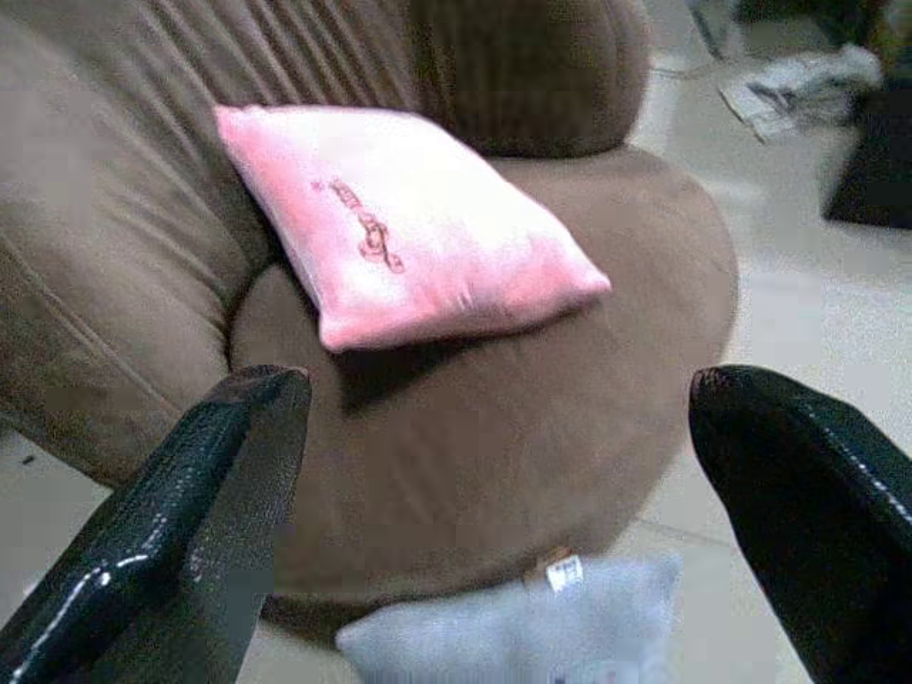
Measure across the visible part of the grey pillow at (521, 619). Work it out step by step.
Physical size ~ 24.6 cm
Opposite edges: (362, 619), (673, 619)
Size in pixels = 673 - 362 = 311 px
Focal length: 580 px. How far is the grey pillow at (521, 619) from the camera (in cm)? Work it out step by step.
Depth = focal length * physical size / size in pixels = 580 * 24.6 / 311 = 45.9 cm
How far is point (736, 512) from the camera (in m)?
0.09
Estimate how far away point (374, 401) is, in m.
0.53
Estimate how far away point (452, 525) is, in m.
0.47
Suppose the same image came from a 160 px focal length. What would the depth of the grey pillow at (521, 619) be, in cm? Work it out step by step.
Depth = focal length * physical size / size in pixels = 160 * 24.6 / 311 = 12.7 cm
